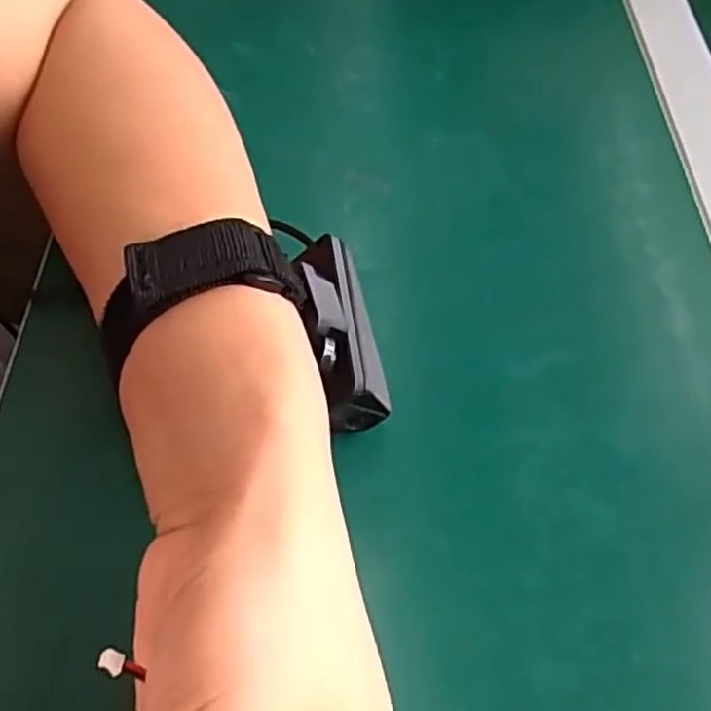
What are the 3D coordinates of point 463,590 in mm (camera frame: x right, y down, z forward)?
(36, 79, 252)

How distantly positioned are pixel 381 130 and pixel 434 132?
1.09 inches

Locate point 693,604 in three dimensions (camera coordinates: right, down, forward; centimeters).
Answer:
(11.4, 8.3, 25.2)

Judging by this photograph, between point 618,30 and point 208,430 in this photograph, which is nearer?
point 208,430

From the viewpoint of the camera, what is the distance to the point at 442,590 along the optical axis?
251 millimetres

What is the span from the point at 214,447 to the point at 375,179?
192 millimetres

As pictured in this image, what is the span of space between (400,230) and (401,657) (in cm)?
18.1

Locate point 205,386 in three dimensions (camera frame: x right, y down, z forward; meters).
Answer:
(-0.043, 0.008, 0.209)

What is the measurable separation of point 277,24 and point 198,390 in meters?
0.272

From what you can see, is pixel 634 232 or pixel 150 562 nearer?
pixel 150 562

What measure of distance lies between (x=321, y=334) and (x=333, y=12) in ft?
0.831

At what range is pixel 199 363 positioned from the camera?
21.0 cm

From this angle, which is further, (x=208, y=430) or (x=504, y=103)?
(x=504, y=103)

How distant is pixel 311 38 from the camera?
0.399 metres

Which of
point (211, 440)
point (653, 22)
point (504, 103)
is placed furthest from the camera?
point (653, 22)

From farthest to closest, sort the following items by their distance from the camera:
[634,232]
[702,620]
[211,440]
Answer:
1. [634,232]
2. [702,620]
3. [211,440]

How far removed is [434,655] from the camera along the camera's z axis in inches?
9.51

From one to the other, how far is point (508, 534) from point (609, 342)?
0.095 meters

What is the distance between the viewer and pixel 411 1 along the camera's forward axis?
1.396ft

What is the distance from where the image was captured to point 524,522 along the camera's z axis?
263 millimetres

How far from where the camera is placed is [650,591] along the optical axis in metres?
0.253

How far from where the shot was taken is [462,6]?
1.414 feet

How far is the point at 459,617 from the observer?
24.8cm
